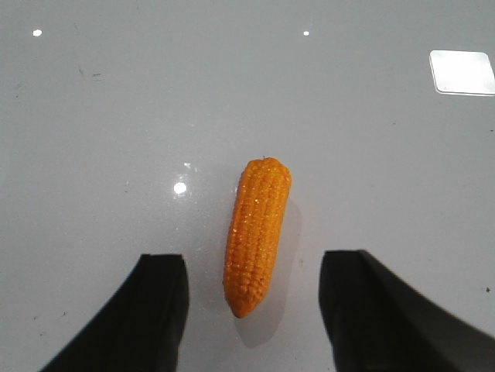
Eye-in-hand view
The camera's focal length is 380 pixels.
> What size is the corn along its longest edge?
I make the corn about 13.5 cm.
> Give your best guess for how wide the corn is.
The corn: about 4.1 cm.
